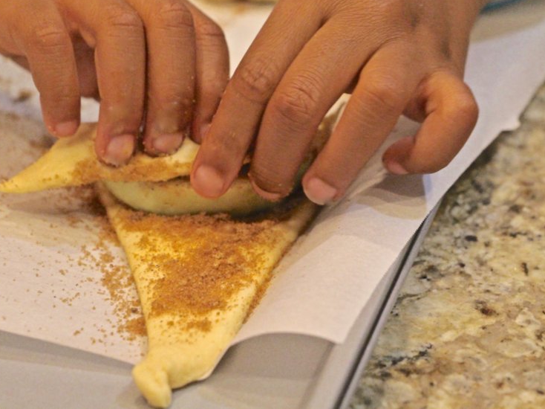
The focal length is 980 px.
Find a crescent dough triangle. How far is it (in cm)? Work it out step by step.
Pixel: (180, 250)
Opposite edges: (79, 129), (240, 325)
Size in pixels = sqrt((240 - 79)^2 + (325 - 129)^2) = 254 px
Physical size ≈ 9.3 cm
Depth = focal length * physical size / size in pixels = 980 * 9.3 / 254 = 35.9 cm
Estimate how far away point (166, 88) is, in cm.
35.9
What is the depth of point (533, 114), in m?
0.457
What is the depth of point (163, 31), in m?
0.358
